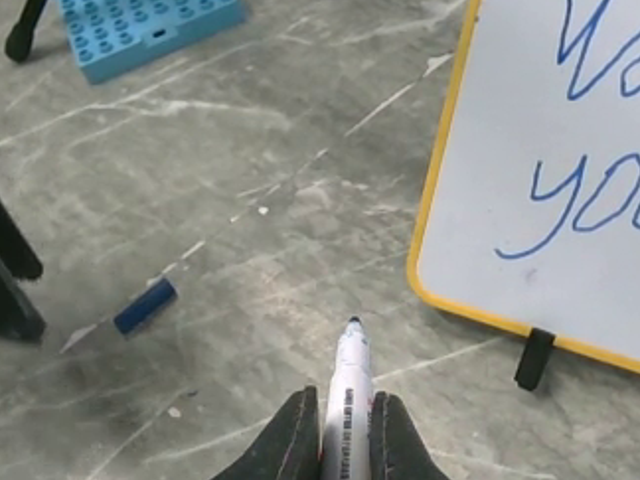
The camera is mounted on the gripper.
Depth of the surface at (30,64) from the viewer in mm?
=> I'd say 634 mm.
Distance of the surface at (599,24) from camera < 620 mm?
=> Yes.
How far back from the lens is the surface at (354,141) in mm?
=> 528 mm from the camera.
Give an estimate of the distance between the surface at (52,251) and the surface at (320,139). Report lengths in mm.
=> Estimated: 194 mm.
What's the length of the vector from the surface at (354,141) to the surface at (350,475) in mm?
=> Estimated: 414 mm.
Depth of the surface at (52,251) from the viewer in mm?
=> I'd estimate 530 mm.
Determine whether the surface at (320,139) is positioned farther from the camera than the surface at (350,475).
=> Yes.
Tell me the distance between the camera and the surface at (192,392). Report lengths in mm.
=> The depth is 452 mm.
